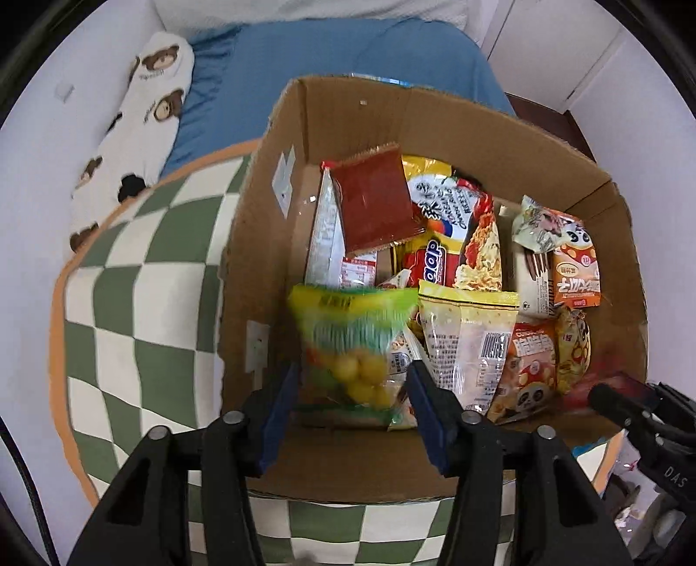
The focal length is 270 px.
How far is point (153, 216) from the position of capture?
0.235m

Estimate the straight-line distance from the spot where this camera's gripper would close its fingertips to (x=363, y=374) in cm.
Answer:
2.7

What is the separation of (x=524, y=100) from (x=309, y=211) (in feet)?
6.635

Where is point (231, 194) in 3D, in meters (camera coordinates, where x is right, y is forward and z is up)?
(-0.112, 0.224, 0.097)

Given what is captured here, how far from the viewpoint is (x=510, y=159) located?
0.190 meters

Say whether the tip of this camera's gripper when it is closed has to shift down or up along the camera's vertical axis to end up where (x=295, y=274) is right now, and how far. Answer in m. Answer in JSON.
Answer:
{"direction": "up", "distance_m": 0.053}

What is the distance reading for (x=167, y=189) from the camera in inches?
10.34

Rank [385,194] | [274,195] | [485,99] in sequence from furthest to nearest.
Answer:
[485,99] → [385,194] → [274,195]

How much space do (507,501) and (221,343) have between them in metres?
0.357

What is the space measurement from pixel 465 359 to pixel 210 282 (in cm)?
20.3

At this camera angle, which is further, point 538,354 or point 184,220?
point 184,220

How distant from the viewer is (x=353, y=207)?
21.1cm

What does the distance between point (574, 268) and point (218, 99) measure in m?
1.000

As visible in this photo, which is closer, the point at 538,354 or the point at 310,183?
the point at 538,354

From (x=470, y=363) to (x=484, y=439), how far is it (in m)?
0.114

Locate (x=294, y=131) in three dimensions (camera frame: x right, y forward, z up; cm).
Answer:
(-4.2, 17.4, 12.6)

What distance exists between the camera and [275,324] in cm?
18.2

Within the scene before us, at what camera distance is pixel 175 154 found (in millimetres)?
607

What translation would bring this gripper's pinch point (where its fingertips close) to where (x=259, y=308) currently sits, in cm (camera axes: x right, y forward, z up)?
(-5.3, 2.1, 2.8)

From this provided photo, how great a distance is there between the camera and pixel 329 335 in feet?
0.491

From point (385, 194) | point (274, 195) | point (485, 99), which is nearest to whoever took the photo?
point (274, 195)

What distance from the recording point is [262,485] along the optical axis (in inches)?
3.61

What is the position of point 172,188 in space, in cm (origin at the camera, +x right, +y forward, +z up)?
(-21.8, 25.8, 13.4)

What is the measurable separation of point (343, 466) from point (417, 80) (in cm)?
95.1

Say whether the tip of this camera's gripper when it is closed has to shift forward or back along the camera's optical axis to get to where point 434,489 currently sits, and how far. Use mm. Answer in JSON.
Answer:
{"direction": "back", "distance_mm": 37}

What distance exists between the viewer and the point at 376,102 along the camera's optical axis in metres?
0.161

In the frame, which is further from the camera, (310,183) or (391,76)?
(391,76)
